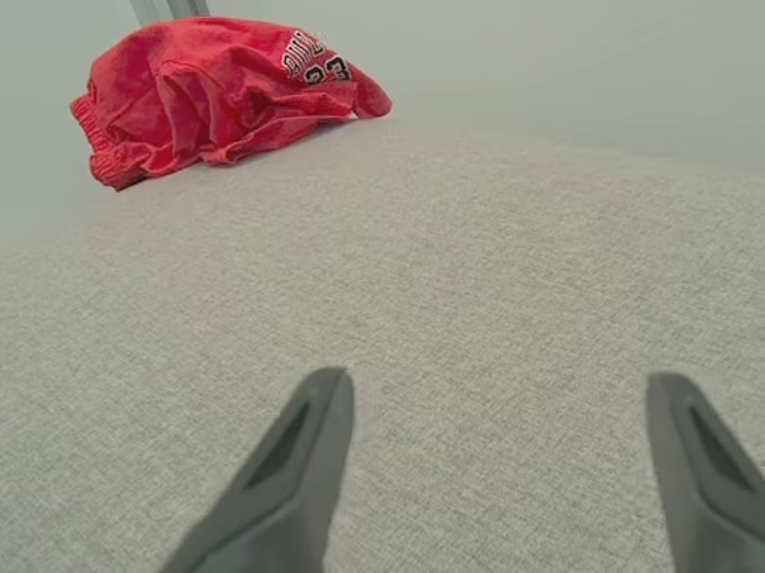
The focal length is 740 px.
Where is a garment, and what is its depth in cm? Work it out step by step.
Pixel: (214, 87)
Opposite edges: (202, 16), (247, 155)
Span in the image = √((247 - 202)² + (155 - 16)²) = 146 px
True span ≈ 10.4 cm
Distance = focal length × true span / span in the image = 740 × 10.4 / 146 = 52.7 cm
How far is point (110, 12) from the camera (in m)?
0.953
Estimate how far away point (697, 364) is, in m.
0.262
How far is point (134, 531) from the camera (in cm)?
25.4
